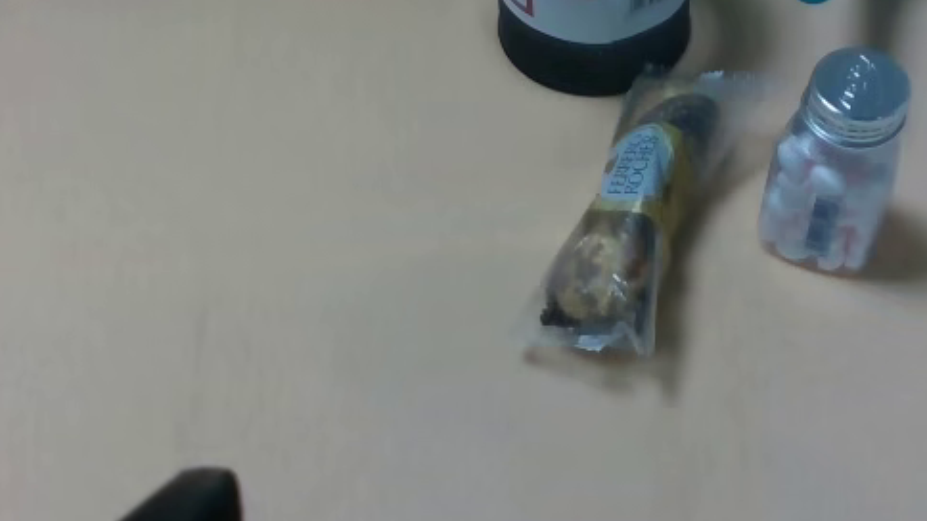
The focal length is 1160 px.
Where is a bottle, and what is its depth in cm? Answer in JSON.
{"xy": [836, 154], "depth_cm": 37.4}
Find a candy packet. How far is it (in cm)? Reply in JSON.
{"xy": [678, 129], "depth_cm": 41.9}
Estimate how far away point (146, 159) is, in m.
0.470
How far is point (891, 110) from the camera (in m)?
0.362
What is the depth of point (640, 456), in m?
0.390
